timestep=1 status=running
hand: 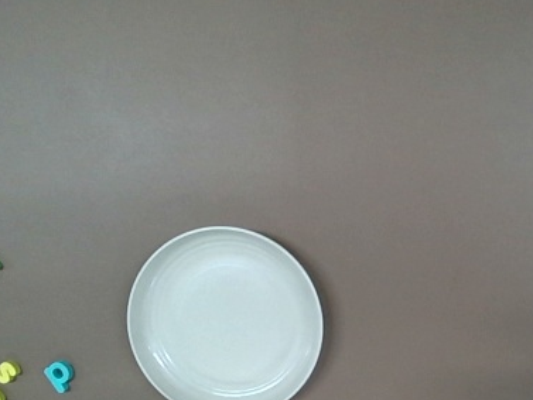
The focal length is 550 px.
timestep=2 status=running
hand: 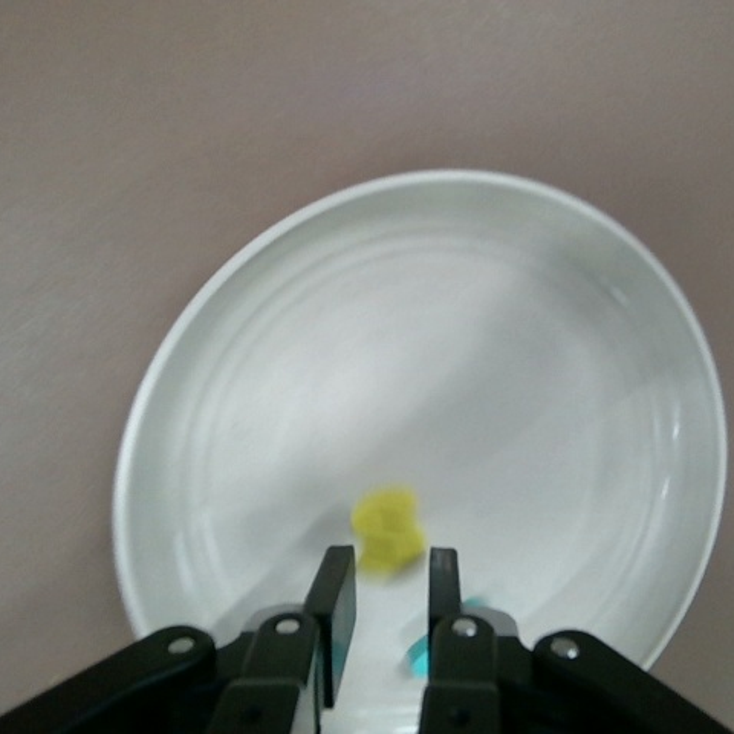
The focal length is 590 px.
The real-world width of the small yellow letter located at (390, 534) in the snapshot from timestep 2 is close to 23 millimeters.
